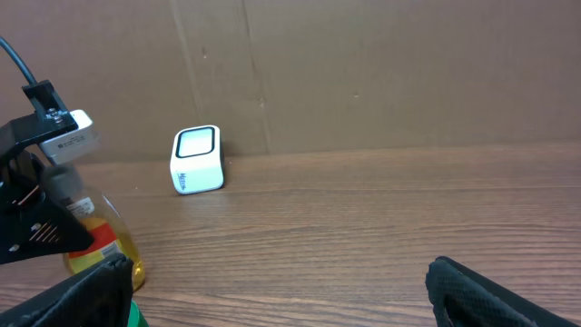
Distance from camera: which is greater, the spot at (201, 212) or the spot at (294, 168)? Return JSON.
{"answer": "spot at (294, 168)"}
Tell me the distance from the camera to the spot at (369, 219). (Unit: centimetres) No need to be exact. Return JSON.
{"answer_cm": 40}
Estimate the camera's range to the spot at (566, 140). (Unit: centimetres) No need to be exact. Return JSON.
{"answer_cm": 54}
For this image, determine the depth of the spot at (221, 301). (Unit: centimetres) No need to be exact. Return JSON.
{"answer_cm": 31}
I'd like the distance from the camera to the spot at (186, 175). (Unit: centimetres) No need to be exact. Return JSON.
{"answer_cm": 52}
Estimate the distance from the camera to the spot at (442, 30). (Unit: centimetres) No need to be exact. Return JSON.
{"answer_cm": 50}
